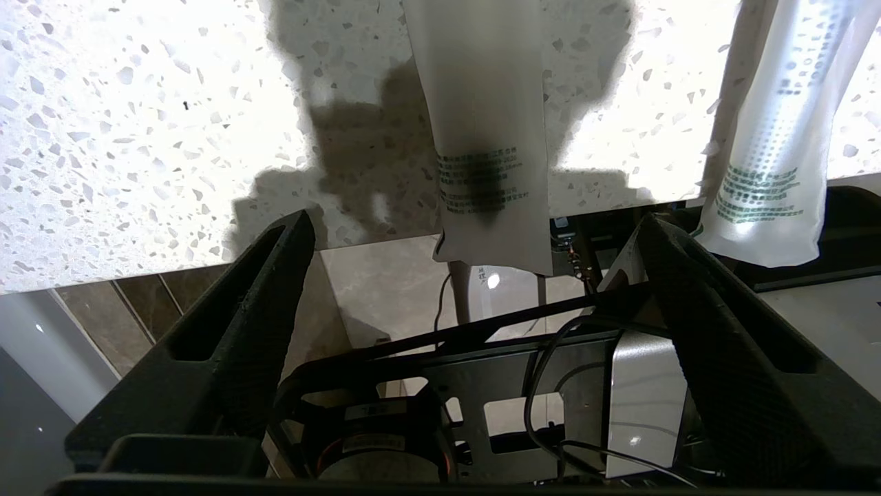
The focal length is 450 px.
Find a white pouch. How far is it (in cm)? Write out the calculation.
Location: (475, 36)
Endpoints: (434, 139), (544, 133)
Apparent size = √((544 - 434)² + (139 - 133)²) = 110 px
Actual size ≈ 2.9 cm
Depth = focal length · actual size / apparent size = 450 · 2.9 / 110 = 11.9 cm
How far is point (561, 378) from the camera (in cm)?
29.1
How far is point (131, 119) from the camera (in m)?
0.12
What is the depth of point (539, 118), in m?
0.12
